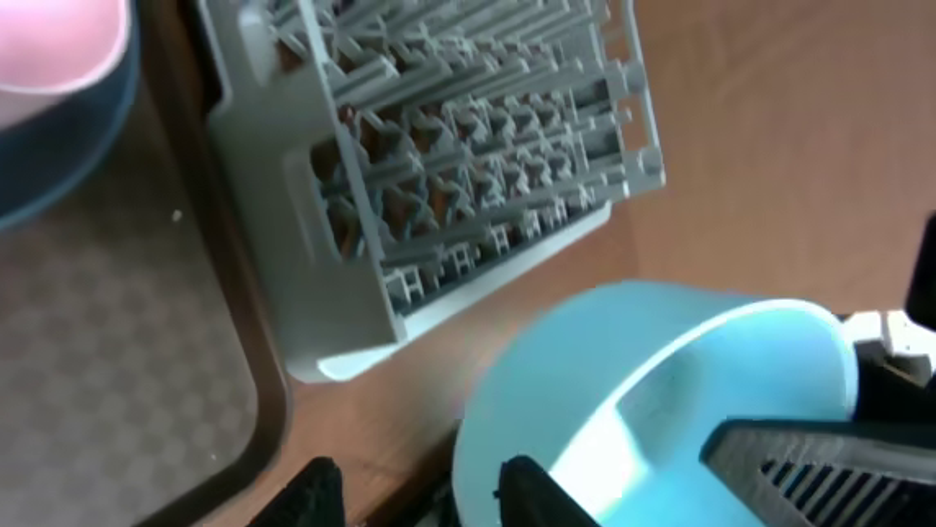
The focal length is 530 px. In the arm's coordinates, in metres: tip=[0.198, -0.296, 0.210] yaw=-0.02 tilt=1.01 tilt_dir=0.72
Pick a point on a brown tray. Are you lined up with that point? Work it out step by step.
Brown tray: at (54, 377)
Where the gripper would land if lowered straight down: (44, 415)
Offset right in the image ≈ 0.002 m
Offset up in the image ≈ 0.017 m
Image right, in the arm's axes = (cos(yaw), sin(yaw)) = (cos(-0.02), sin(-0.02)) = (1.000, -0.020)
Image up, in the arm's axes = (-sin(yaw), cos(yaw)) = (0.020, 1.000)
Move = offset right · image right + offset up · image up = 0.002 · (1.000, -0.020) + 0.017 · (0.020, 1.000) = (0.002, 0.017) m
Goal = tip + move = (0.198, -0.296) + (0.002, 0.017) = (0.200, -0.279) m
Distance to move = √(0.002² + 0.017²) = 0.017 m
Lined up (within 0.02 m)? 0.017 < 0.02, so yes
